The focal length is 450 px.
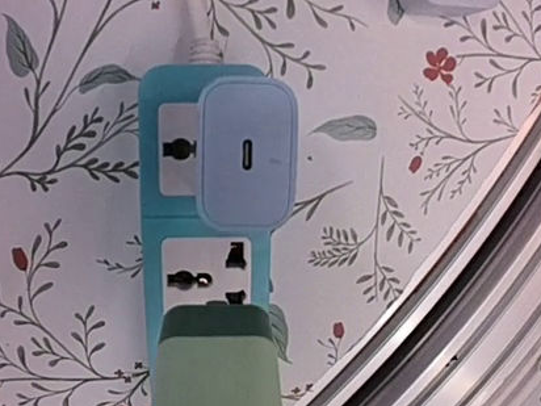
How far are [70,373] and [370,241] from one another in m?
0.161

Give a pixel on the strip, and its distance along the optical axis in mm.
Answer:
(193, 276), 166 mm

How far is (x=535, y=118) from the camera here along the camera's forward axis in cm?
23.4

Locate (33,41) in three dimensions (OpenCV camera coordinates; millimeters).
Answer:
(-103, -72, 169)

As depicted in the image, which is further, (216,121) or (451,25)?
(451,25)

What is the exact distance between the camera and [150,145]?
15.6cm

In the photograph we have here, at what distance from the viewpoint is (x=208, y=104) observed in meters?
0.116

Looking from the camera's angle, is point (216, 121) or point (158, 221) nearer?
point (216, 121)

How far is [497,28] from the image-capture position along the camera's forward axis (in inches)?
7.94

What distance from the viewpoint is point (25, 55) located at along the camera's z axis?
0.555 ft

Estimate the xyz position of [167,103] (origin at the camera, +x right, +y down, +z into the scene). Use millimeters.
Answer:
(-36, -36, 154)

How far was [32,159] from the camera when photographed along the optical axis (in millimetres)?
177

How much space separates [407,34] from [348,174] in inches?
2.85

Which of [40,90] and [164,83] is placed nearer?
[164,83]

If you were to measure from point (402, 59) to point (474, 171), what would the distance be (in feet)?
0.218

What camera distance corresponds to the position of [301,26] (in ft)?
0.612

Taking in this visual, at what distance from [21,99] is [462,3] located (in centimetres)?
19.8

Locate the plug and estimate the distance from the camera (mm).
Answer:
(213, 401), 78 mm

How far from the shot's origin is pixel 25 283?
0.185 metres
